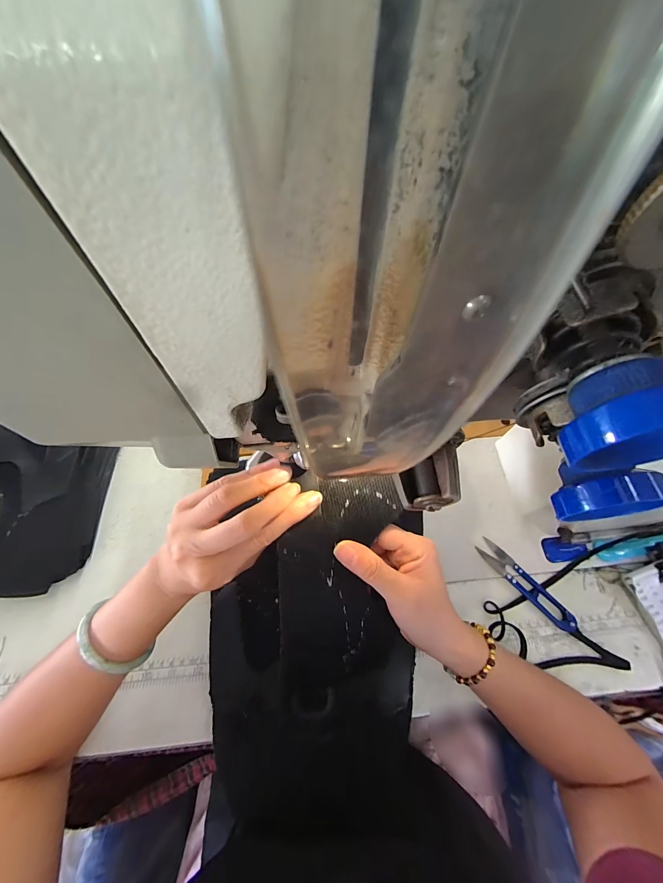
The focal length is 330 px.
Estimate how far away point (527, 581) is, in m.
0.380
